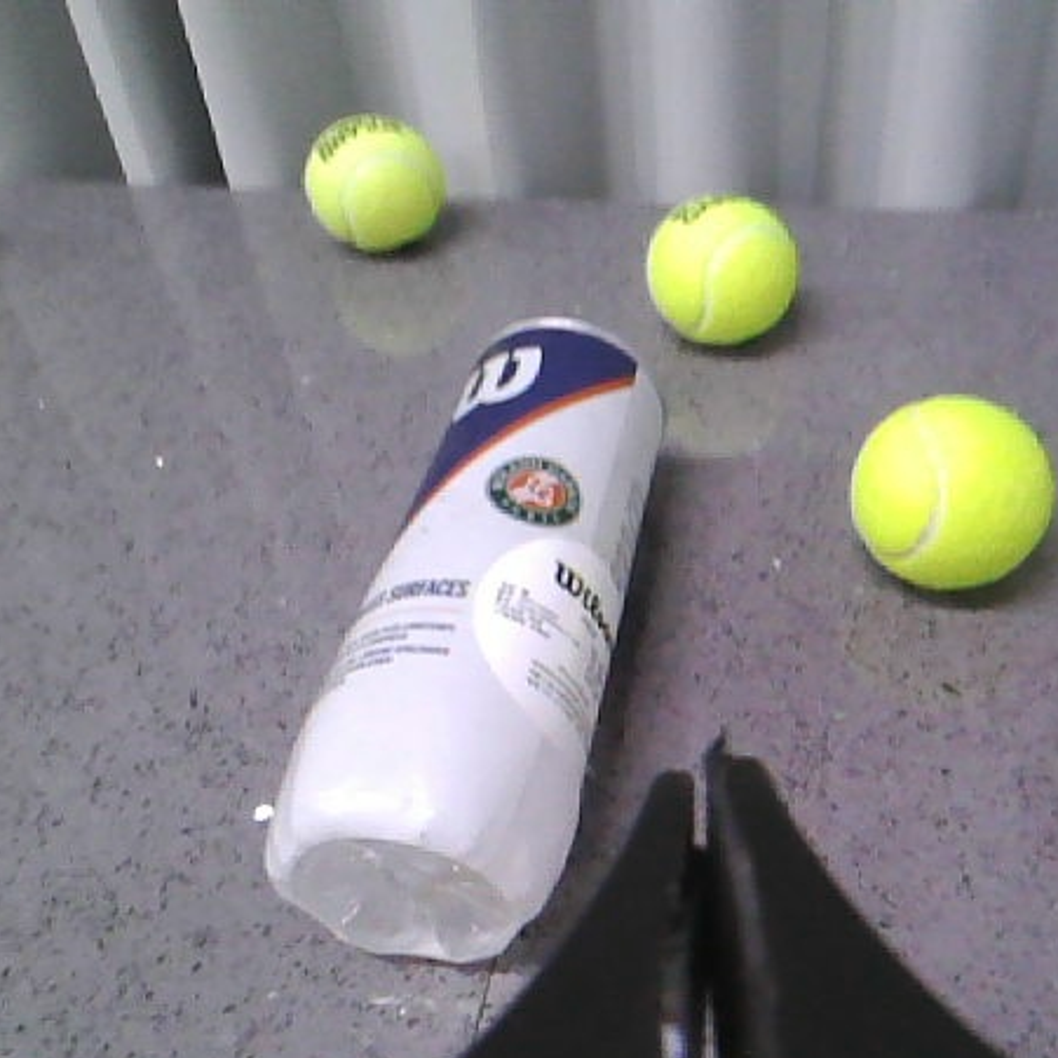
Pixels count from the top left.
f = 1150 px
The actual distance between the Wilson tennis ball seen at [953, 479] and the tennis can seen at [425, 810] is close to 8 inches.
Depth comparison of the Wilson tennis ball seen at [953, 479] and the tennis can: the farther is the Wilson tennis ball.
The Wilson tennis ball seen at [953, 479] is approximately 3 inches in width.
The real width of the tennis can is roughly 3 inches.
